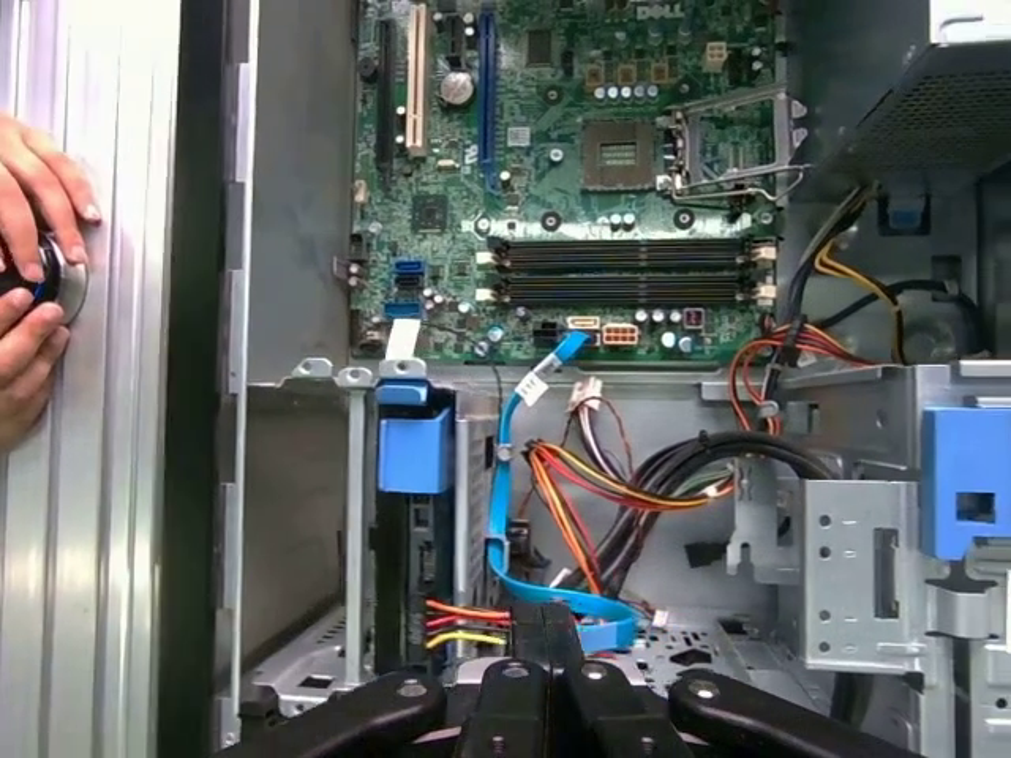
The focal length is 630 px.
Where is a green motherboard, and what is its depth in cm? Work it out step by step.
Position in the image: (563, 174)
Endpoints: (356, 183), (776, 183)
Span in pixels = 776 - 356 = 420 px
Physical span ≈ 24.2 cm
Depth = focal length · physical span / span in pixels = 630 · 24.2 / 420 = 36.3 cm
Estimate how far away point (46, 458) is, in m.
0.422
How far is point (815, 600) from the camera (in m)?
0.202
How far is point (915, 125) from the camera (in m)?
0.262
